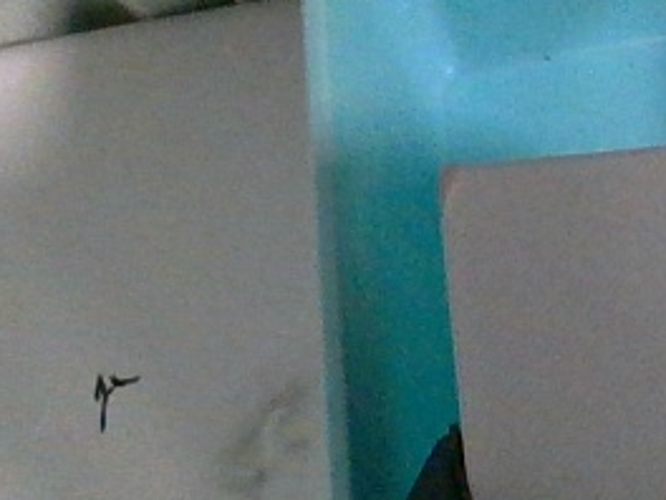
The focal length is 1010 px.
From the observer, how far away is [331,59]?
17.0 cm

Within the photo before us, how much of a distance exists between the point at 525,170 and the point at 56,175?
0.23 metres

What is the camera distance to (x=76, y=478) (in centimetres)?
26.9

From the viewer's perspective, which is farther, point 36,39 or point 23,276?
point 36,39

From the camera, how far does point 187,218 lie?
0.941 feet

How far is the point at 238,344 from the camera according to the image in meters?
0.27

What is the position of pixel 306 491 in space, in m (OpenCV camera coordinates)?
(-0.006, 0.059, 0.252)

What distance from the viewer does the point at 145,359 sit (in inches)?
10.85

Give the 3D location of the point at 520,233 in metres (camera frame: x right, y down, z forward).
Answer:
(0.017, -0.001, 0.090)

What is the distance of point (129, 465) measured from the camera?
266 mm

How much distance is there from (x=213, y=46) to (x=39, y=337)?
0.10 meters

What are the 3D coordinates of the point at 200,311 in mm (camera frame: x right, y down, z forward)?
(-34, 16, 276)

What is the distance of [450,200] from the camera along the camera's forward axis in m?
0.09

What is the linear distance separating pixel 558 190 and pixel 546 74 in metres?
0.19

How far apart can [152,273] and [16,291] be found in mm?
40

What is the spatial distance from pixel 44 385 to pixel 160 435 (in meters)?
0.04

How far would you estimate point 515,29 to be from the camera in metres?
0.27

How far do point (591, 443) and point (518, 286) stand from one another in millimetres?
15

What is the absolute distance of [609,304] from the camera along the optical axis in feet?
0.29
